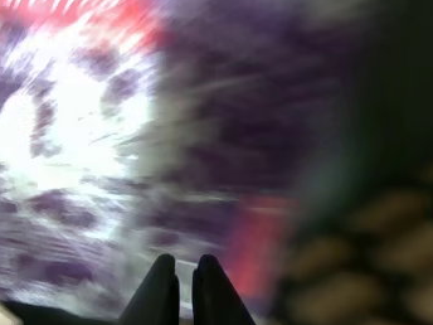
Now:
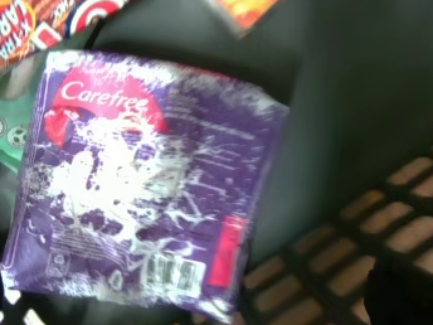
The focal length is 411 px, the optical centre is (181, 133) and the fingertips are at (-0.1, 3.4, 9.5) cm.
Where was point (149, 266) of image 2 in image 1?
[128, 271]
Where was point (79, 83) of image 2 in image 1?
out of view
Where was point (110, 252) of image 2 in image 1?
[77, 251]
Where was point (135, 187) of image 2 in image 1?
[108, 150]
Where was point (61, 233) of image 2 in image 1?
[0, 226]
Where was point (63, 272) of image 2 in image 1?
[13, 280]
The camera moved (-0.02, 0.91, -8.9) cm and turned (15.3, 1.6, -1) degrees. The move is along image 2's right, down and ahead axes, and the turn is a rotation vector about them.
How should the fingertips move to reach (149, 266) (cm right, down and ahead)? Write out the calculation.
Same point in image 1: (128, 271)
Lens distortion: small
Corrected for the turn = (128, 271) rotated by (-15.3, -1.6, 1) degrees = (104, 409)
Disparity in y = 409 - 266 = 143 px
Pixels from centre = 409 - 133 = 276 px
Depth = (focal length * move down - pixels from centre * move ahead) / disparity = (411 * 0.91 - 276 * (-8.9)) / 143 = (374.01 - (-2456.4)) / 143 = 2830.41 / 143 = 19.8 cm
Right of the camera = (x - centre x) * depth / focal length = (149 - 181) * 19.8 / 411 = -1.5 cm
Down from the camera = (y - centre y) * depth / focal length = (266 - 133) * 19.8 / 411 = 6.4 cm
From the fingertips = (right, down, depth) - fingertips = (-1.5, 6.4, 19.8) - (-0.1, 3.4, 9.5) = (-1.4, 3.0, 10.3) cm
Would closing now pinch that exact spot? no
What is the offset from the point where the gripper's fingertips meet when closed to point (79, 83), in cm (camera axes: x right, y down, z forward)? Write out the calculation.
Same point in image 1: out of view, so can't triangulate
Depth: about 19.8 cm
Right of the camera = (x - centre x) * depth / focal length = (79 - 181) * 19.8 / 411 = -4.9 cm
Down from the camera = (y - centre y) * depth / focal length = (83 - 133) * 19.8 / 411 = -2.4 cm
From the fingertips = (right, down, depth) - fingertips = (-4.9, -2.4, 19.8) - (-0.1, 3.4, 9.5) = (-4.8, -5.8, 10.3) cm
Would closing now pinch that exact spot? no
